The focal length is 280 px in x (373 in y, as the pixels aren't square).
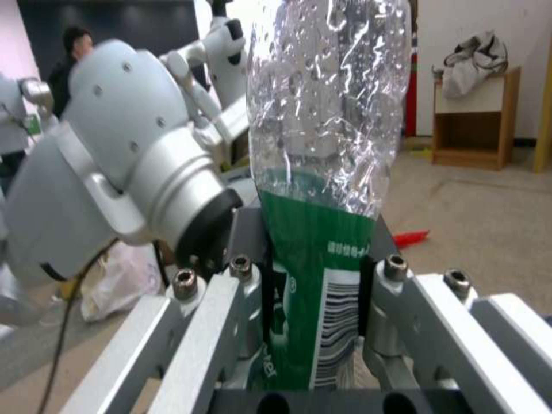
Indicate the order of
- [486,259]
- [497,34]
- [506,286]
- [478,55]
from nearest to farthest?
1. [506,286]
2. [486,259]
3. [478,55]
4. [497,34]

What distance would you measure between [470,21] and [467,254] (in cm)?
165.8

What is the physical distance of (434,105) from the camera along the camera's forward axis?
1.91 meters

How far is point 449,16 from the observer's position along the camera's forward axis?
215.8 centimetres

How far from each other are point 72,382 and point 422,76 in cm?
275.8

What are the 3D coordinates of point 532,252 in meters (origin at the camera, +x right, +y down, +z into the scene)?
(0.973, 0.128, 1.063)

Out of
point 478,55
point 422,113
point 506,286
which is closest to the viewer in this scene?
point 506,286

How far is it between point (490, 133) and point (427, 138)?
484mm

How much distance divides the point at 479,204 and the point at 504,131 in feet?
1.85

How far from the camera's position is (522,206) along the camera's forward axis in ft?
4.40

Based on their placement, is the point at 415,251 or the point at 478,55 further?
the point at 478,55

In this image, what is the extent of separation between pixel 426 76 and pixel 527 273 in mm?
1770

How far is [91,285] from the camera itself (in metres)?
1.24

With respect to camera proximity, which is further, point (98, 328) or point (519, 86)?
point (519, 86)

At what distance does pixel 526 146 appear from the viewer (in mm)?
1966

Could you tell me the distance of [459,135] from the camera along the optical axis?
79.79 inches

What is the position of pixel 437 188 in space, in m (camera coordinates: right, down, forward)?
(0.954, -0.085, 1.666)

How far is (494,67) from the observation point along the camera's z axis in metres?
1.64

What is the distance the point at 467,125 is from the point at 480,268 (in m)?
1.27

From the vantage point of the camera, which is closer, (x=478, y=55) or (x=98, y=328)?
(x=98, y=328)

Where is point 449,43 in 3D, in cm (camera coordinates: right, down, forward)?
(135.5, -97.0, 219.5)

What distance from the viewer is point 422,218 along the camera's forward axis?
142.1 centimetres

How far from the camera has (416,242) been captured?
4.086 feet
